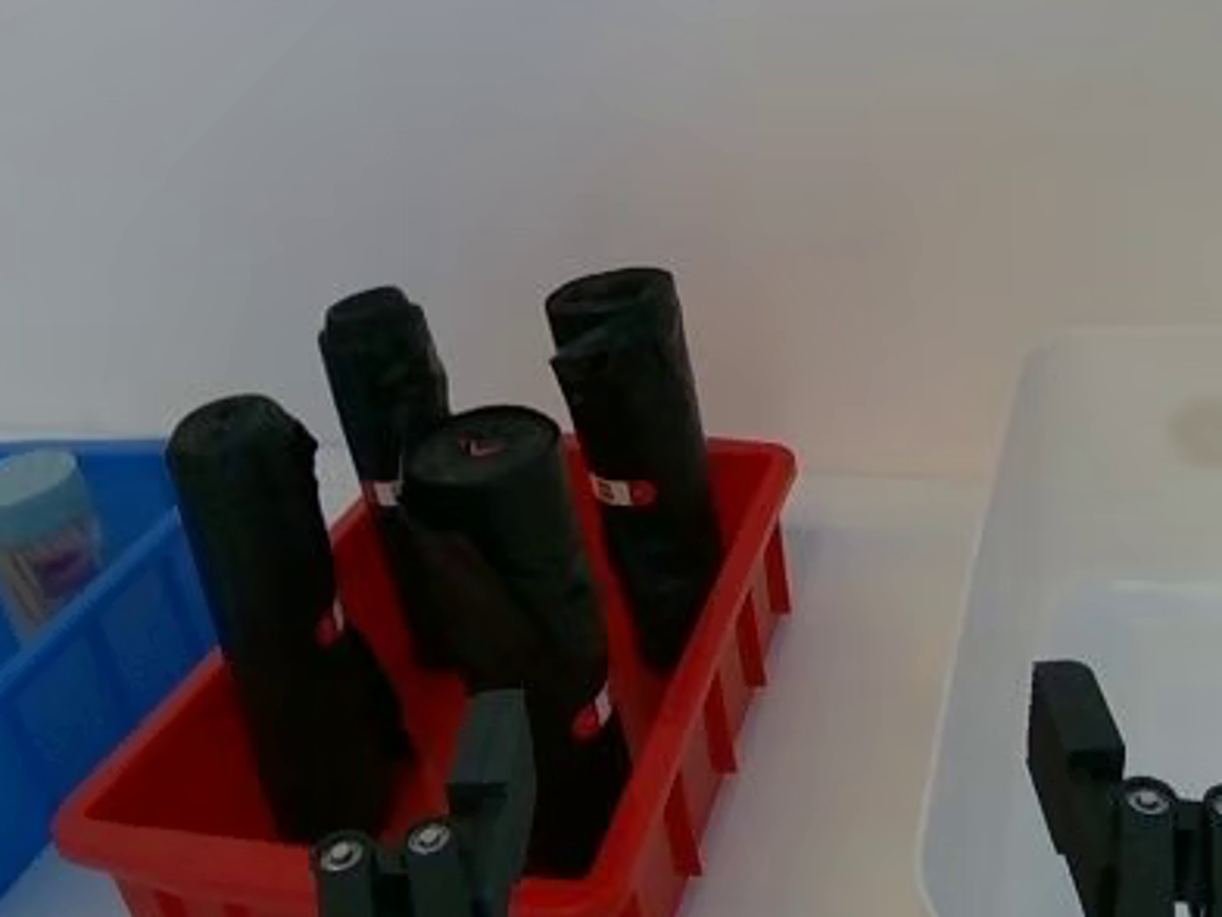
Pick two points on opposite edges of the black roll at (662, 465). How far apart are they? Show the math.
Physical size ~ 4.3 cm
Opposite edges: (594, 479), (707, 457)
Size in pixels = sqrt((707 - 594)**2 + (479 - 457)**2) = 115 px
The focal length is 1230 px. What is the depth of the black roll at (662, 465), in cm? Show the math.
Distance = focal length * physical size / size in pixels = 1230 * 4.3 / 115 = 46.0 cm
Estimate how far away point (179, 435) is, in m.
0.368
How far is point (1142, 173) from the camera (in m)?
0.522
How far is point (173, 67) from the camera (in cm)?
62.3
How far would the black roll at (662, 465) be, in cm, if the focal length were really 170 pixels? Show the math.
Distance = focal length * physical size / size in pixels = 170 * 4.3 / 115 = 6.4 cm
